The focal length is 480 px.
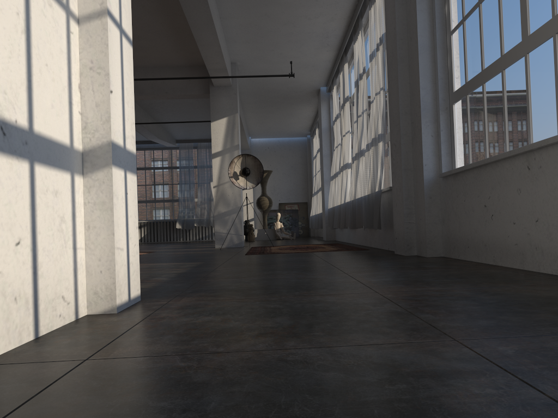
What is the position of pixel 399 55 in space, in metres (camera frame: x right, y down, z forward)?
(1.13, -1.87, 5.47)

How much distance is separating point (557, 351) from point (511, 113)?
9.51 ft

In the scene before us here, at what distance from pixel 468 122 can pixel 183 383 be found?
411cm

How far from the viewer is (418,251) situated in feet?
17.6

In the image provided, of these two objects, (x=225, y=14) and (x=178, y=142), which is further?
(x=178, y=142)

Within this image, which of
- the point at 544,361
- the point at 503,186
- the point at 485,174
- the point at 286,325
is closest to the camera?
the point at 544,361

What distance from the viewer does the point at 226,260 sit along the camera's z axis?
5.75 meters

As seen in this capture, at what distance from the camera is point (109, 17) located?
2.27 meters

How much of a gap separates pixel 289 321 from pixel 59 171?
3.69ft

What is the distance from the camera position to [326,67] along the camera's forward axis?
10.9m

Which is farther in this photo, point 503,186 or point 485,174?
point 485,174

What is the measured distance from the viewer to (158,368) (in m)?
1.29

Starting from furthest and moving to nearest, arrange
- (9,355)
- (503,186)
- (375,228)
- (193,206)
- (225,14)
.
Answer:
1. (193,206)
2. (225,14)
3. (375,228)
4. (503,186)
5. (9,355)

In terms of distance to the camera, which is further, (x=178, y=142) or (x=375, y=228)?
(x=178, y=142)

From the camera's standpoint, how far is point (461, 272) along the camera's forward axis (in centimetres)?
343

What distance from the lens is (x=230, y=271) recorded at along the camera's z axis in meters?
4.27

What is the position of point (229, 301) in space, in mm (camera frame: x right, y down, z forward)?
(-359, 418, 2464)

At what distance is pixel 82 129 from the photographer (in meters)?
2.23

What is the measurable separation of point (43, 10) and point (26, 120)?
0.50 metres

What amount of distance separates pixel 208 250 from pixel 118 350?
25.1ft

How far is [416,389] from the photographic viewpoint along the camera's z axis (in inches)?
41.3

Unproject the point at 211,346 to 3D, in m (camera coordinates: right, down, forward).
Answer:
(-0.27, 0.40, 1.51)

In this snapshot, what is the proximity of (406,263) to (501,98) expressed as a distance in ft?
5.28
